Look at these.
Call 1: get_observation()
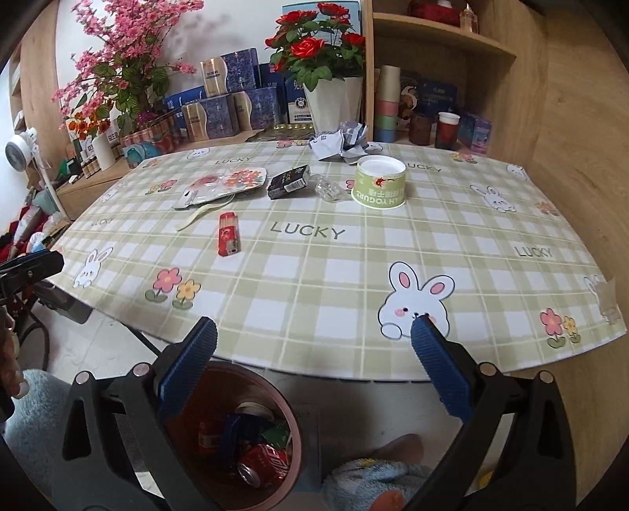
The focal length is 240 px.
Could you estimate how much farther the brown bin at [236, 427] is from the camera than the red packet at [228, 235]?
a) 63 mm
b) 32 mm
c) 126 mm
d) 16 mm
a
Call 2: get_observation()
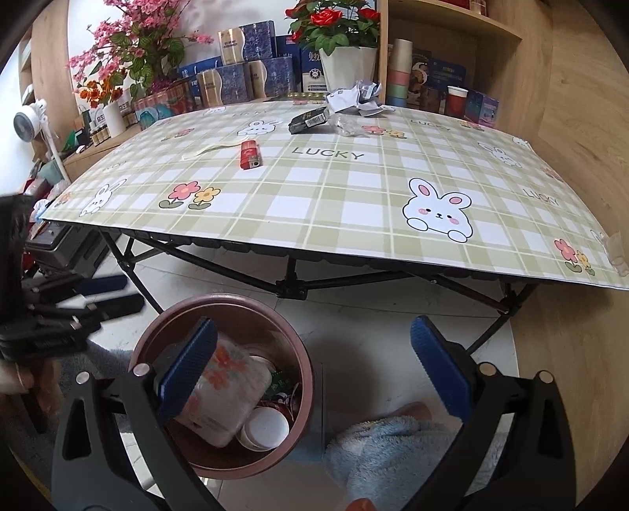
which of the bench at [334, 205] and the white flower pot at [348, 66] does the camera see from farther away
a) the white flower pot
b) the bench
a
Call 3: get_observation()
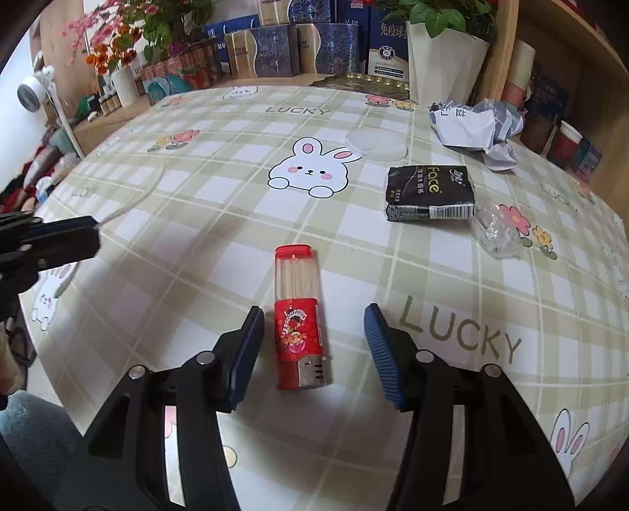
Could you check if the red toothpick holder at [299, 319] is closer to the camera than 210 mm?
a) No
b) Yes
b
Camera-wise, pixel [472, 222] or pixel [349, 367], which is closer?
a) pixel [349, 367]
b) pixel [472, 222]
a
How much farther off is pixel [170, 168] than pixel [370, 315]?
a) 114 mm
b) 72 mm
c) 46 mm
a
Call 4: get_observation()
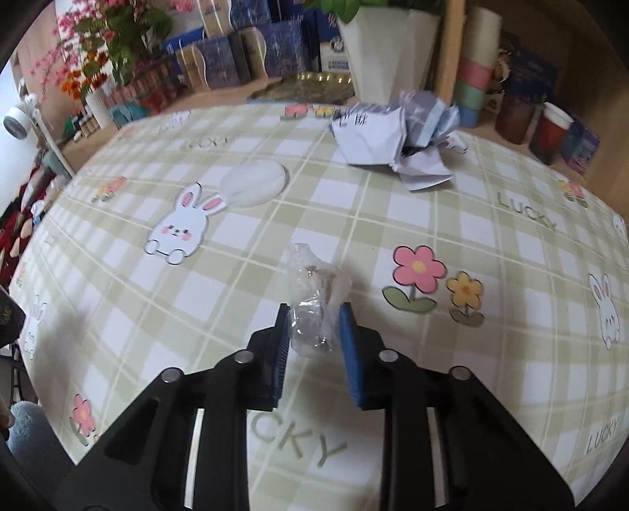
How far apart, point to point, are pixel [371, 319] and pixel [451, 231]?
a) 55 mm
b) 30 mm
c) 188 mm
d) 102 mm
d
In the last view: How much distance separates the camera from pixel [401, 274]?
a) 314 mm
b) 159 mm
b
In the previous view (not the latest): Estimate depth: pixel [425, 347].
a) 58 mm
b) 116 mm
b
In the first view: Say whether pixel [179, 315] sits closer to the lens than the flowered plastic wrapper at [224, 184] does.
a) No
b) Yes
b
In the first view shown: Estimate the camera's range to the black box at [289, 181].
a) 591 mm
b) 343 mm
b
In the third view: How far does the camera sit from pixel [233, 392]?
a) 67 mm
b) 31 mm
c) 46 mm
a
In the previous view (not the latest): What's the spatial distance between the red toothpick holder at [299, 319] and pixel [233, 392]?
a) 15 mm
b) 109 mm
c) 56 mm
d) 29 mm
c
